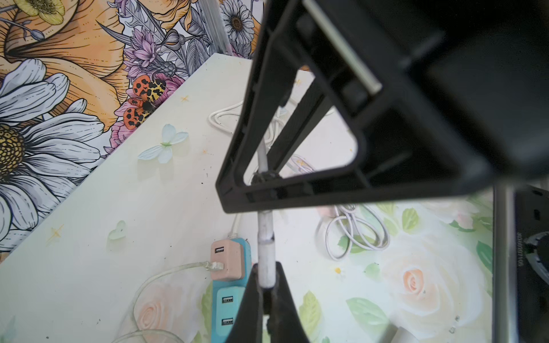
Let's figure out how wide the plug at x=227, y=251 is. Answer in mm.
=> 43
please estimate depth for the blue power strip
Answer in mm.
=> 215
